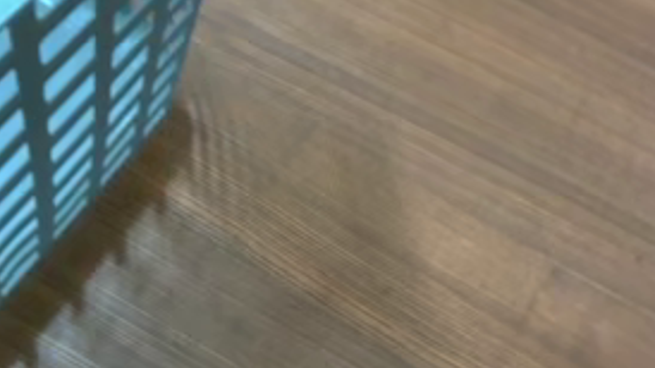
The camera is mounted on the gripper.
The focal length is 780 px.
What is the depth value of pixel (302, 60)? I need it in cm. 50.9 cm
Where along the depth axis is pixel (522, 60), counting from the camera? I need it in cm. 55.0 cm
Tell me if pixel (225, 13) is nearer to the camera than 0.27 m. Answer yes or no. no
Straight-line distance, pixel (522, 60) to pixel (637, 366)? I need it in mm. 213 mm
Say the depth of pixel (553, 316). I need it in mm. 464 mm
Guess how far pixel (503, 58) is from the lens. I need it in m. 0.547 m
